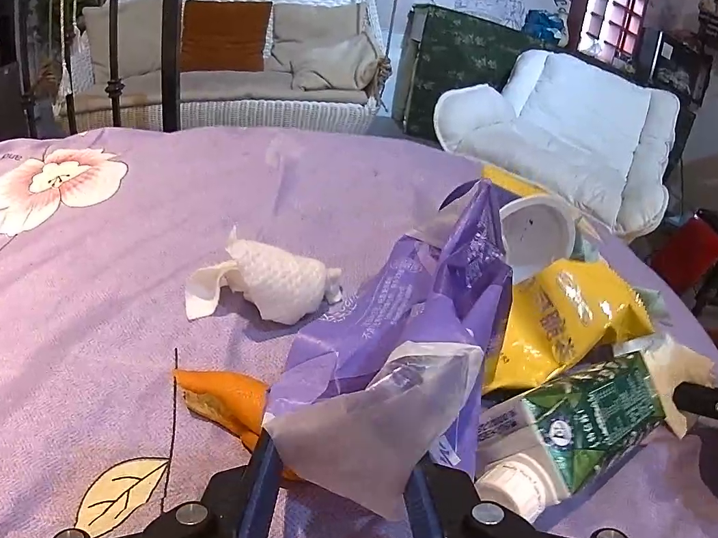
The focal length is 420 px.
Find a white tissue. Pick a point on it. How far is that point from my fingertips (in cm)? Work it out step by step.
Where the fingertips would meet: at (340, 438), depth ~ 13.1 cm
White tissue: at (283, 284), depth ~ 21.7 cm
Forward = object depth - fingertip depth = 21.7 - 13.1 = 8.6 cm
Right of the fingertips ~ -3.0 cm
Down from the fingertips ~ -5.8 cm
Straight-line distance = sqrt(forward**2 + right**2 + down**2) = sqrt(8.6**2 + (-3.0)**2 + (-5.8)**2) = 10.8 cm
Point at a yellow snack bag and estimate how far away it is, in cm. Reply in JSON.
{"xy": [572, 308], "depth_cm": 20.6}
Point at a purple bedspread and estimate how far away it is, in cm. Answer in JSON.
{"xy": [40, 382], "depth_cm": 17.4}
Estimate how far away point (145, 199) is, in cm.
30.1
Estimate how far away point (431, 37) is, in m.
1.674
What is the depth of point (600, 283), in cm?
21.0
